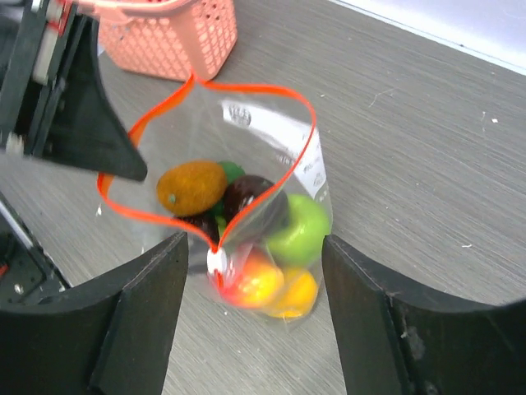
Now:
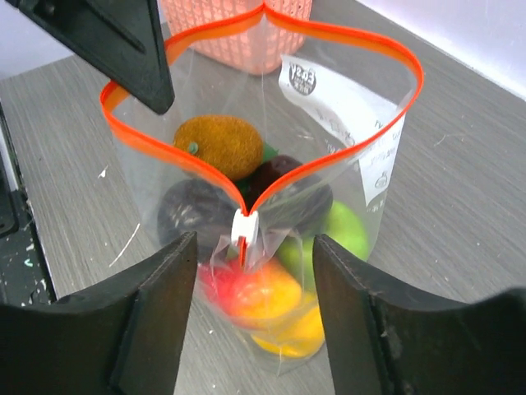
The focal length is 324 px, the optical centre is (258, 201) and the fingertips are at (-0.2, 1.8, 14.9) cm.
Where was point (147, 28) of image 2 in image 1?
[114, 130]
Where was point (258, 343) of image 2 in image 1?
[264, 313]
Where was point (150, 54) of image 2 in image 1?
[121, 147]
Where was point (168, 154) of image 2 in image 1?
[153, 220]
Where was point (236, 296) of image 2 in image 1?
[237, 289]
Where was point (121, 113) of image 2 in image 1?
[114, 193]
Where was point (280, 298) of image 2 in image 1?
[267, 282]
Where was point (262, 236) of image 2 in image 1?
[231, 259]
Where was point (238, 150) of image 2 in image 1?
[205, 190]
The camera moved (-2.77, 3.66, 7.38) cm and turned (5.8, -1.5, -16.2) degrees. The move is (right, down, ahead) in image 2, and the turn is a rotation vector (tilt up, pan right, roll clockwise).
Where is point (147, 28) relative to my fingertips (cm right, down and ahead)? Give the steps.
Same point in image 1: (114, 130)
Lens distortion: small
Corrected for the turn = (114, 130) rotated by (-5.8, 1.5, 16.2) degrees = (147, 129)
Parallax in y = 129 - 28 = 101 px
Pixels from centre = 129 - 201 = -72 px
Depth = (focal length · move down - pixels from centre · move ahead) / parallax = (324 · 3.66 - (-72) · 7.38) / 101 = (1185.84 - (-531.36)) / 101 = 1717.2 / 101 = 17.0 cm
Right of the camera = (x - centre x) · depth / focal length = (147 - 258) · 17.0 / 324 = -5.8 cm
Down from the camera = (y - centre y) · depth / focal length = (28 - 201) · 17.0 / 324 = -9.1 cm
Offset = (right, down, depth) - fingertips = (-5.8, -9.1, 17.0) - (-0.2, 1.8, 14.9) = (-5.6, -10.9, 2.1) cm
Would closing now pinch that exact spot? no
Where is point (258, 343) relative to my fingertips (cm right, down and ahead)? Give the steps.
Same point in image 1: (264, 313)
Lens distortion: small
Corrected for the turn = (264, 313) rotated by (-5.8, 1.5, 16.2) degrees = (235, 349)
Parallax in x = 235 - 258 = -23 px
Pixels from centre = 235 - 258 = -23 px
Depth = (focal length · move right - pixels from centre · move ahead) / parallax = (324 · (-2.77) - (-23) · 7.38) / (-23) = (-897.48 - (-169.74)) / (-23) = -727.74 / (-23) = 31.6 cm
Right of the camera ≈ 0.0 cm
Down from the camera ≈ 14.0 cm
Offset = (right, down, depth) - fingertips = (0.0, 14.0, 31.6) - (-0.2, 1.8, 14.9) = (0.2, 12.2, 16.7) cm
Would closing now pinch that exact spot? no
